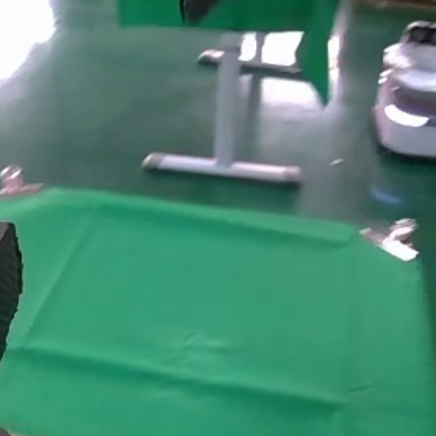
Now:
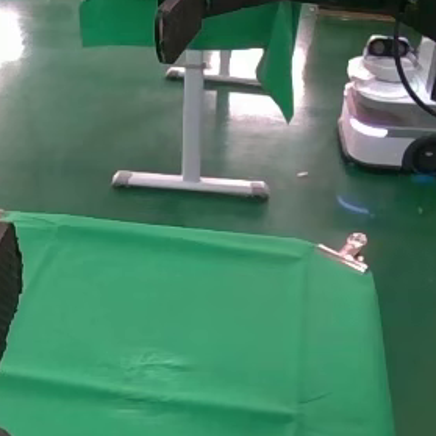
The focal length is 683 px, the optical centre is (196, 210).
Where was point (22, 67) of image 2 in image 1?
[54, 48]
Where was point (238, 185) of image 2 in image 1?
[270, 171]
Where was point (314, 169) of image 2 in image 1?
[349, 157]
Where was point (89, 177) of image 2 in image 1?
[120, 159]
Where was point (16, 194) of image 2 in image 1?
[47, 174]
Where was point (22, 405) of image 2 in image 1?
[61, 384]
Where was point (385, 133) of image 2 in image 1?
[422, 123]
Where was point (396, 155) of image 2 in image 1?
[433, 145]
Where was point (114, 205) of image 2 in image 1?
[148, 187]
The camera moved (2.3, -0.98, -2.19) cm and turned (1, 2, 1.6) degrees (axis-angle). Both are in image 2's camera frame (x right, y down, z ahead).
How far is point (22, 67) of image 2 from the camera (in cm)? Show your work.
In image 1: (54, 48)
Lens distortion: small
Corrected for the turn = (54, 48) rotated by (-1, -2, -1.6) degrees = (25, 64)
Disparity in x = 25 − 22 = 3 px, too small to triangulate
Depth ≈ 314.9 cm
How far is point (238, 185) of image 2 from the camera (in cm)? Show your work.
In image 1: (270, 171)
Lens distortion: small
Corrected for the turn = (270, 171) rotated by (-1, -2, -1.6) degrees = (245, 181)
Disparity in x = 245 − 238 = 7 px, too small to triangulate
Depth ≈ 232.4 cm
